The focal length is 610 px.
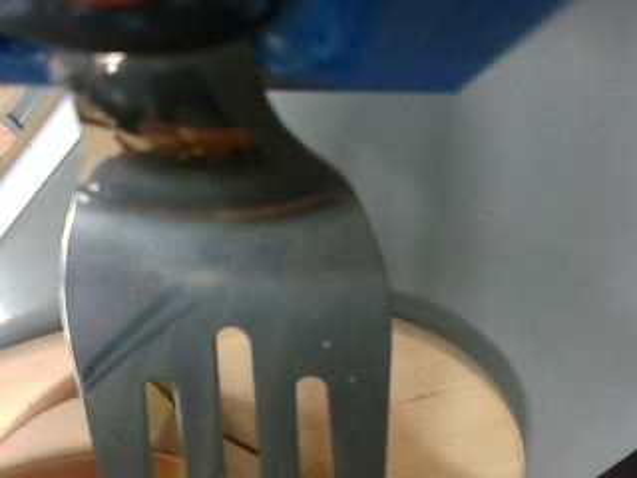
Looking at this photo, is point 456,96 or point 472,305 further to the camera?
point 472,305

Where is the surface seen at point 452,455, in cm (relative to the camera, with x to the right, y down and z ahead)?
(3.2, 5.7, 15.9)

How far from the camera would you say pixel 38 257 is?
16.0cm

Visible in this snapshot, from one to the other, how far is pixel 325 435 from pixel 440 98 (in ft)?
0.29

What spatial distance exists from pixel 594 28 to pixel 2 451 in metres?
0.17

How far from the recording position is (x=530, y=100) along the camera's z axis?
0.14m

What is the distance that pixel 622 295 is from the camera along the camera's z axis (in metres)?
0.16

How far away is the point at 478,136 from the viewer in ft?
0.48

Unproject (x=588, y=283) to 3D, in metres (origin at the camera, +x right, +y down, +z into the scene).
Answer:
(0.068, 0.012, 0.161)

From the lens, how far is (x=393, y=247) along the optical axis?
157 mm

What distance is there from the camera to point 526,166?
0.15 meters

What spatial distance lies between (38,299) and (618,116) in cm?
15.4

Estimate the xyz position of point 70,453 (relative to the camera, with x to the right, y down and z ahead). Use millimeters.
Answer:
(-60, 50, 142)

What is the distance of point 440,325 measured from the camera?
6.51 inches

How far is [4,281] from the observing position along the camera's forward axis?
16.2 centimetres

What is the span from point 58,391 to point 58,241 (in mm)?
37

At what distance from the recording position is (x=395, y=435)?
6.16 inches

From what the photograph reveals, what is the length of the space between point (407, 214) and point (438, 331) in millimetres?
36

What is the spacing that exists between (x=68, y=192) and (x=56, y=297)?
1.21 inches
